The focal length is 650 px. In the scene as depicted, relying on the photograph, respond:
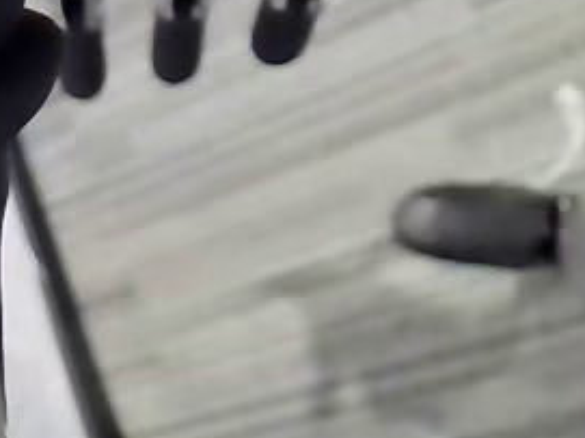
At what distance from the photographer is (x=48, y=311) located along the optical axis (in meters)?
0.64

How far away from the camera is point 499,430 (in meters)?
0.62

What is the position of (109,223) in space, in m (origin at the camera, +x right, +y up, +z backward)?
(-0.194, -0.007, -0.684)

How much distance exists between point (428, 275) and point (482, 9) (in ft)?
0.78

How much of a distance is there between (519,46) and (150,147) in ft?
1.15

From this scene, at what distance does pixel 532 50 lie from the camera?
2.019ft

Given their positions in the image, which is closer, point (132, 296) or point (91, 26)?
point (91, 26)

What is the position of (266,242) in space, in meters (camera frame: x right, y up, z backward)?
(-0.026, -0.023, -0.653)

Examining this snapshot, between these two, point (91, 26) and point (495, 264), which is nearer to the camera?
point (91, 26)

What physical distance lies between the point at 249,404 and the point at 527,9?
43.4 centimetres

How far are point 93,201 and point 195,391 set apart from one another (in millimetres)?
221

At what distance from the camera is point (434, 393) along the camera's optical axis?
62.7 cm

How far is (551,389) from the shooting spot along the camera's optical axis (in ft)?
2.01

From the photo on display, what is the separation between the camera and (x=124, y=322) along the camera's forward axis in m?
0.68

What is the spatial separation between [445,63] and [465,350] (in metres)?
0.25

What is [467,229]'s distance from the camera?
1.946 feet

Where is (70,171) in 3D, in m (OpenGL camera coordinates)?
(-0.243, 0.050, -0.694)

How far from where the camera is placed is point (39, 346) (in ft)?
2.00

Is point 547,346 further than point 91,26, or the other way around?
point 547,346

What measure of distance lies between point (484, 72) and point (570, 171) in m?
0.11

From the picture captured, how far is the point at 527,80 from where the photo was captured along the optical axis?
0.62 metres
